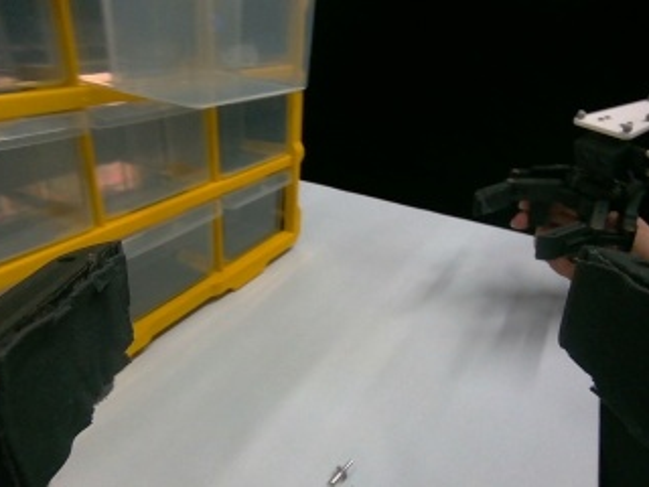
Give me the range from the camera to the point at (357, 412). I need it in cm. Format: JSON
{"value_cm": 32.6}
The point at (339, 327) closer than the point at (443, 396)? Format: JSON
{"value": false}
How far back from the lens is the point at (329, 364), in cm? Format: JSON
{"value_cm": 36.9}
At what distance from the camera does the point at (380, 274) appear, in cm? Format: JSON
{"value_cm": 50.7}
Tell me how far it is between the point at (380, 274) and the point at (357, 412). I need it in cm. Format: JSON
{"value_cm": 20.5}
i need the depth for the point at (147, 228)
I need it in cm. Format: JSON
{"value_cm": 33.4}
